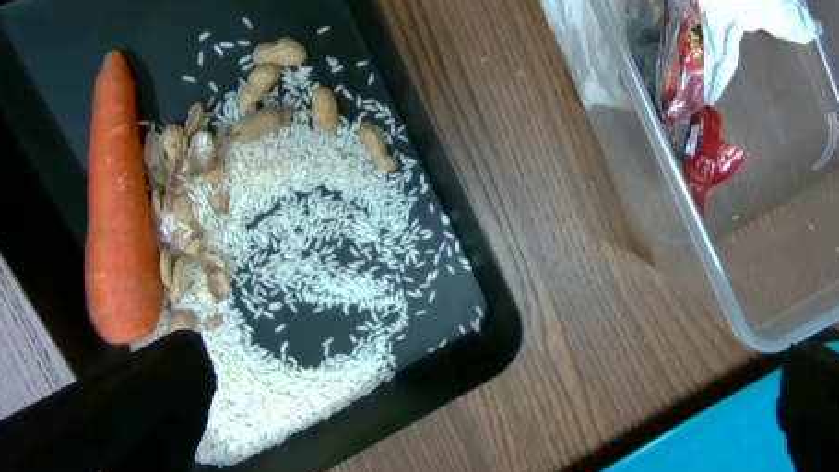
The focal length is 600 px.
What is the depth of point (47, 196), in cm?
28.0
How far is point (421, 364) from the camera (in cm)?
32.5
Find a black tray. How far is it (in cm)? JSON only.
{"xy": [2, 122], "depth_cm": 27.4}
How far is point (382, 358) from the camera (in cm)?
32.2
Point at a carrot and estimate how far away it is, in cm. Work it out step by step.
Pixel: (124, 290)
Edge pixels: (101, 68), (128, 341)
Size in the image = sqrt((128 - 101)**2 + (341 - 68)**2) = 274 px
Actual size ~ 12.7 cm
Distance from the camera = focal length * actual size / size in the image = 600 * 12.7 / 274 = 27.8 cm
